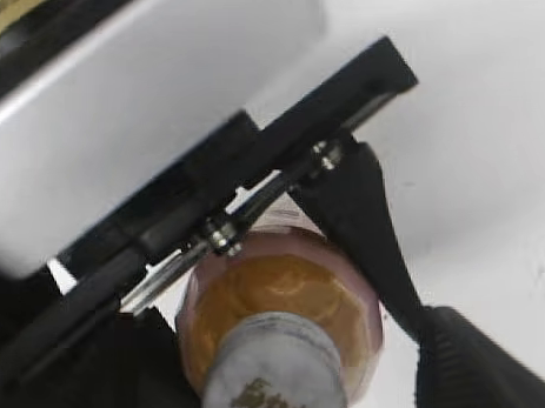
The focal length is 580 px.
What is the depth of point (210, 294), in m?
0.156
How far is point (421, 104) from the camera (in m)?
0.327
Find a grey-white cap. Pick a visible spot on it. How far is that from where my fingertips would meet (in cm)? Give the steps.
Where the fingertips would meet: pixel (281, 353), depth ~ 12.1 cm
Grey-white cap: pixel (274, 398), depth ~ 11.4 cm
Ahead = object depth - fingertip depth = 11.4 - 12.1 = -0.7 cm
Right of the fingertips ~ -0.1 cm
Down from the fingertips ~ 0.7 cm
Total distance = sqrt(ahead**2 + right**2 + down**2) = sqrt((-0.7)**2 + (-0.1)**2 + 0.7**2) = 1.0 cm
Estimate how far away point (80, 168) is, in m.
0.083
